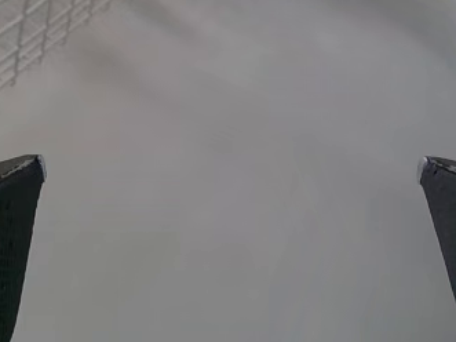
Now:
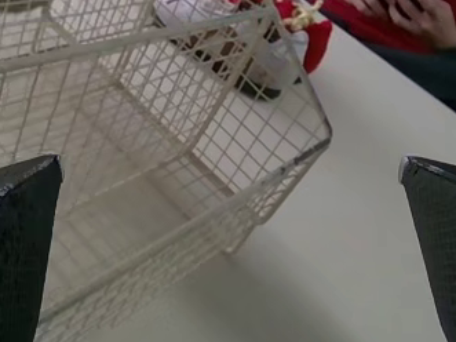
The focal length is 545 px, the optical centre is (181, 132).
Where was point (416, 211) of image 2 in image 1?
on the gripper
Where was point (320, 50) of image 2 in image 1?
out of view
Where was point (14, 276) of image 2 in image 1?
on the gripper
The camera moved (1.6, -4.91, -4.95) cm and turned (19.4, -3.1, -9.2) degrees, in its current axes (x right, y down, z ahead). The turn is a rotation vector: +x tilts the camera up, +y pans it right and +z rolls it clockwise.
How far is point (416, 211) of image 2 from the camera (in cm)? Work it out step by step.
Same point in image 1: it moves with the camera, so can't triangulate
Depth ≈ 9.6 cm
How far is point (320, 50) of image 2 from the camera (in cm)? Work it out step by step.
Same point in image 1: out of view, so can't triangulate
Depth ≈ 53.5 cm
